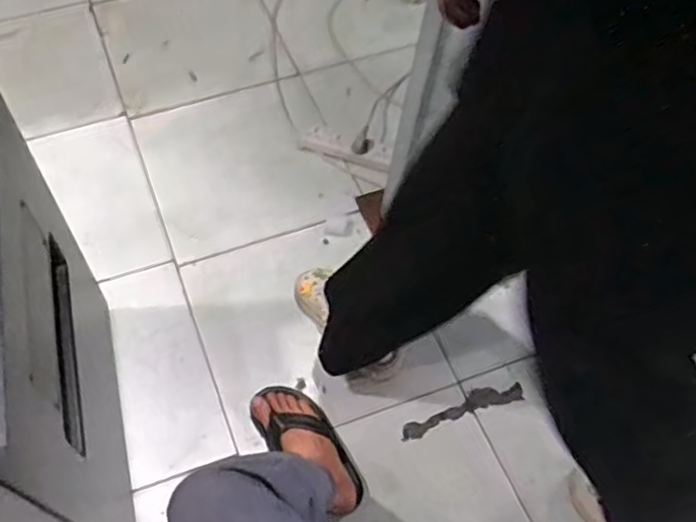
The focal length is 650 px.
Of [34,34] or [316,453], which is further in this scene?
[34,34]

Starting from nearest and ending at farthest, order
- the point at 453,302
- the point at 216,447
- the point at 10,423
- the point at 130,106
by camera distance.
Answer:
the point at 10,423 < the point at 453,302 < the point at 216,447 < the point at 130,106

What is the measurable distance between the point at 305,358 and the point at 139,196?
48.7 cm

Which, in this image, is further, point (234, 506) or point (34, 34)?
point (34, 34)

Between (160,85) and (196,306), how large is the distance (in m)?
0.550

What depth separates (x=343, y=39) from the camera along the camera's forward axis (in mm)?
1480

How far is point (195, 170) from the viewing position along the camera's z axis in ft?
4.364

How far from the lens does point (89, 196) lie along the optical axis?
4.141 ft

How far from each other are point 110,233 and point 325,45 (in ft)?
2.108

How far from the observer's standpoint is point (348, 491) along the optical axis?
0.945 meters

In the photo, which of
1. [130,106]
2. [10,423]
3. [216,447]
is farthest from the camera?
[130,106]

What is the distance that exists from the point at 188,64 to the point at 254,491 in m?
1.120

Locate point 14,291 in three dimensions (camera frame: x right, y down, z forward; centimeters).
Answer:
(-32.4, 3.1, 59.5)

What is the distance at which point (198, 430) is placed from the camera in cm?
102.7

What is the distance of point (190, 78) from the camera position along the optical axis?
56.35 inches

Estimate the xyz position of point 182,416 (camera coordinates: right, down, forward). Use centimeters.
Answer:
(-28.0, 26.1, 103.9)

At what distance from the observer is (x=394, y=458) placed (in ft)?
3.429

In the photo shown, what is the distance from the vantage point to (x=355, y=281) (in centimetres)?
100.4

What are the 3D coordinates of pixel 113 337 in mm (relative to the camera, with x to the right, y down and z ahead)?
(-419, 138, 1103)

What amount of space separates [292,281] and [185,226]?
244 mm

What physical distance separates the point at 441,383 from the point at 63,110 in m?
0.963

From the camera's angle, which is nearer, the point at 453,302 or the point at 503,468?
the point at 453,302

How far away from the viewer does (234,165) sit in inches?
52.77
